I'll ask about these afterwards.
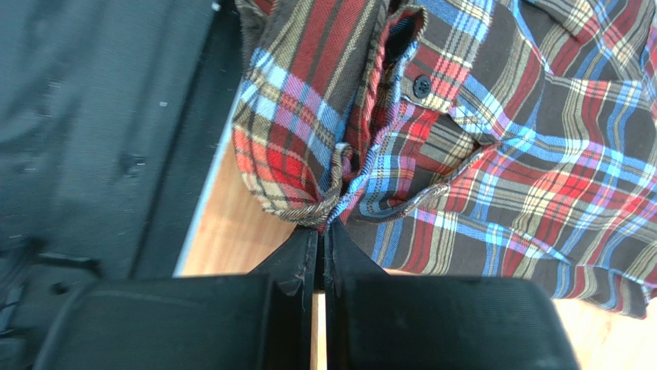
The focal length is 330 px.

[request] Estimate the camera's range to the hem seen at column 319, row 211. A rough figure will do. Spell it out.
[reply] Twelve centimetres
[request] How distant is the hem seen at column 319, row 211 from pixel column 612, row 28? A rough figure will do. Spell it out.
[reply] Thirty centimetres
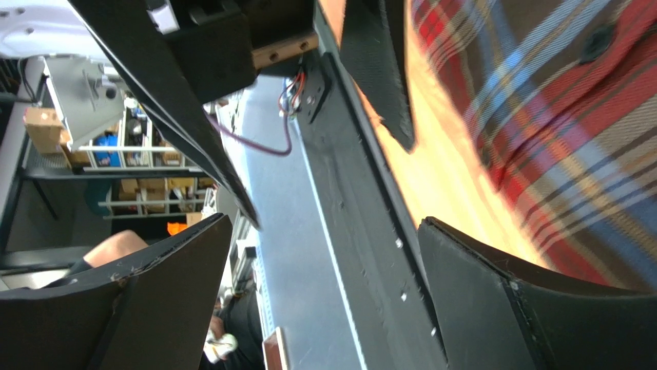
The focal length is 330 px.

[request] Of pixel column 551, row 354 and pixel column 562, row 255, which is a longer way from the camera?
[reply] Pixel column 562, row 255
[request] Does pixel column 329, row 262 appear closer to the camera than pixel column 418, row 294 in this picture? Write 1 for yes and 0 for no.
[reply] 0
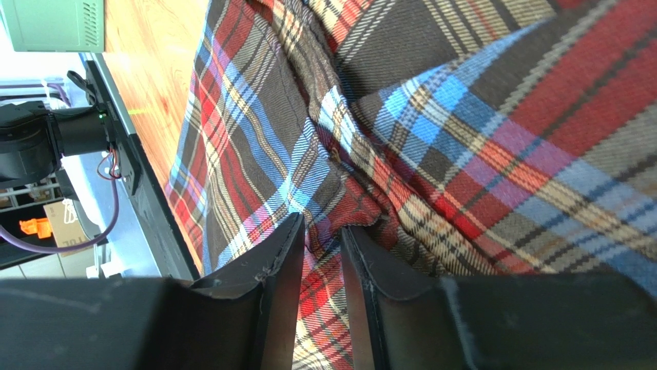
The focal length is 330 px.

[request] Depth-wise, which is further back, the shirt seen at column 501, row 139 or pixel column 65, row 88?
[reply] Pixel column 65, row 88
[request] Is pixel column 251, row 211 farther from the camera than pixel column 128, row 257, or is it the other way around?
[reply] Pixel column 128, row 257
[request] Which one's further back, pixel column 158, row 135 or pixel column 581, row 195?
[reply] Pixel column 158, row 135
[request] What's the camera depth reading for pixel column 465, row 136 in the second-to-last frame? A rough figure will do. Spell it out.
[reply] Twenty-two centimetres
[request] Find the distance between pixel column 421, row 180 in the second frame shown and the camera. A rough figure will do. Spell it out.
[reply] Twenty-six centimetres
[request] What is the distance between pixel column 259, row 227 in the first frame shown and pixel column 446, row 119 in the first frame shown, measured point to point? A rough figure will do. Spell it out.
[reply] Thirteen centimetres
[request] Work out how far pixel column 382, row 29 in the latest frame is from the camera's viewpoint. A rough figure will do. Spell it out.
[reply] Eleven centimetres
